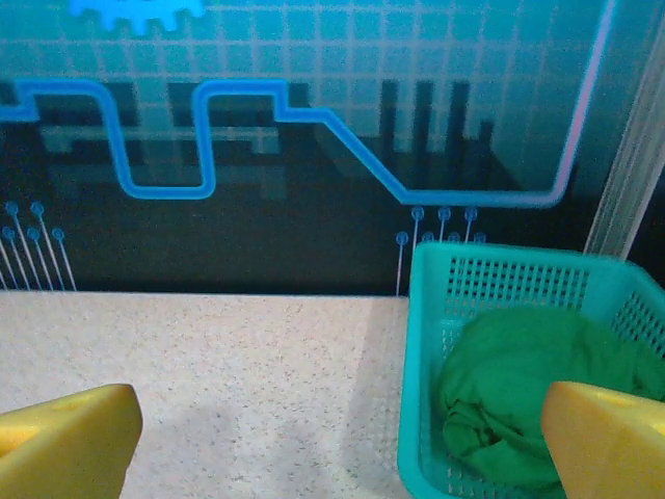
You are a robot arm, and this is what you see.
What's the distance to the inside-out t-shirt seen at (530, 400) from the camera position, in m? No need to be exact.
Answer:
It's about 0.33m away.
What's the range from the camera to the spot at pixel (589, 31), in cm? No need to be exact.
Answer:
Roughly 45cm.
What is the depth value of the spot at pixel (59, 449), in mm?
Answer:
Roughly 68mm.
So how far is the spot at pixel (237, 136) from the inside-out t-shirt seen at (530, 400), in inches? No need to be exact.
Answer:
Approximately 17in.
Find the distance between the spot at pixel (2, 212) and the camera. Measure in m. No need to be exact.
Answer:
About 0.57m from the camera.
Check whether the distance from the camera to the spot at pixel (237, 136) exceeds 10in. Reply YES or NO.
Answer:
YES
